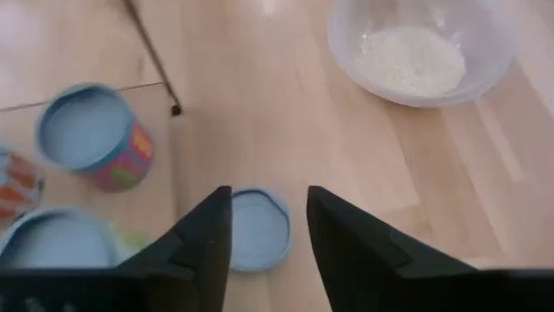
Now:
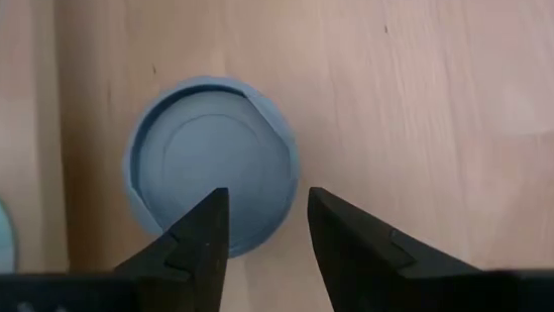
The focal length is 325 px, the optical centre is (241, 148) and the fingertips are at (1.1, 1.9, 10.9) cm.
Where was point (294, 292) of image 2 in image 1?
[299, 301]
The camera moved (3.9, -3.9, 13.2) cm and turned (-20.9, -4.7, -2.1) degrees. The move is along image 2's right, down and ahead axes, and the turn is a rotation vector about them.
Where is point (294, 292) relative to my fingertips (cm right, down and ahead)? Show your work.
Match in image 1: (299, 301)
Lens distortion: small
With the camera's turn undone = (299, 301) rotated by (20.9, 4.7, 2.1) degrees = (317, 176)
Disparity in y = 176 - 292 = -116 px
Pixels from centre = 176 - 148 = 28 px
Depth = (focal length * move down - pixels from centre * move ahead) / disparity = (325 * (-3.9) - 28 * 13.2) / (-116) = (-1267.5 - 369.6) / (-116) = -1637.1 / (-116) = 14.1 cm
Right of the camera = (x - centre x) * depth / focal length = (294 - 241) * 14.1 / 325 = 2.3 cm
Down from the camera = (y - centre y) * depth / focal length = (292 - 148) * 14.1 / 325 = 6.2 cm
From the fingertips = (right, down, depth) - fingertips = (2.3, 6.2, 14.1) - (1.1, 1.9, 10.9) = (1.2, 4.3, 3.2) cm
If I closed now, would that point be between the fingertips? no
